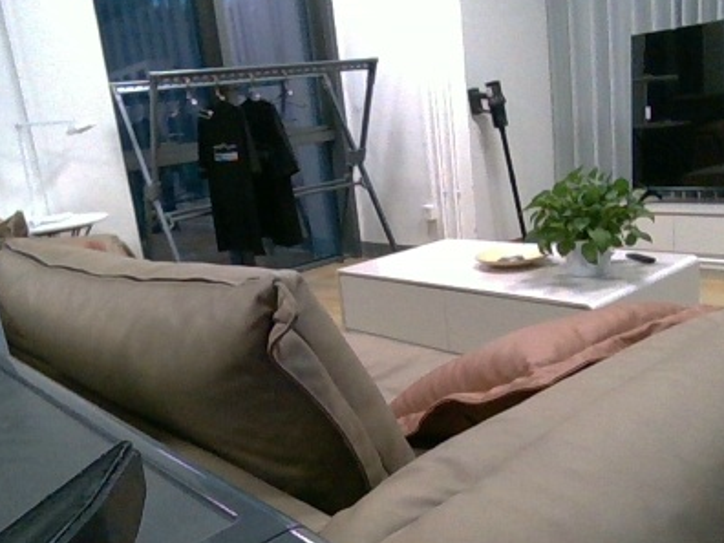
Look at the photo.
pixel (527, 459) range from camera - 0.579 m
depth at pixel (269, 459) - 0.673 m
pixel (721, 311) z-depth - 0.929 m
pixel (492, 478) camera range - 0.557 m
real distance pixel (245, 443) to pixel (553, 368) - 0.420 m
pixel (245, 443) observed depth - 0.673 m
